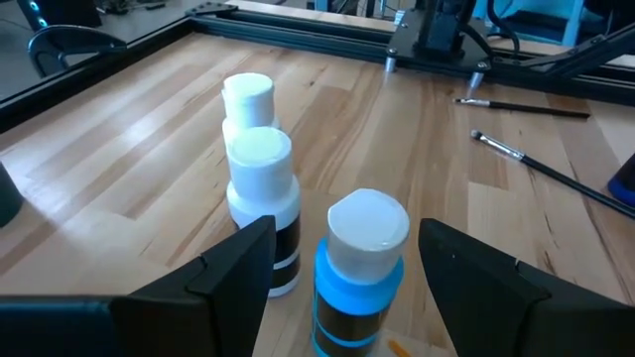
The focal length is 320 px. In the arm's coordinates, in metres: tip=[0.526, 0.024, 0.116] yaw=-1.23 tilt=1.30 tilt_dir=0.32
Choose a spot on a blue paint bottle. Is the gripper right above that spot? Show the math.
Blue paint bottle: pixel (362, 268)
Spot straight below the gripper: (349, 237)
Gap right in the picture: about 0.004 m
Gap up in the picture: about -0.010 m
Picture right, in the arm's axes = (cos(yaw), sin(yaw)) = (cos(-1.23), sin(-1.23)) = (0.334, -0.942)
Picture up, in the arm's axes = (-sin(yaw), cos(yaw)) = (0.942, 0.334)
Move = gap right * picture right + gap up * picture up = 0.004 * (0.334, -0.942) + (-0.010) * (0.942, 0.334) = (-0.008, -0.007) m
Target = tip + move = (0.526, 0.024) + (-0.008, -0.007) = (0.518, 0.017) m
Distance to move = sqrt((-0.008)^2 + (-0.007)^2) = 0.011 m
Lined up (within 0.02 m)? 0.011 < 0.02, so yes
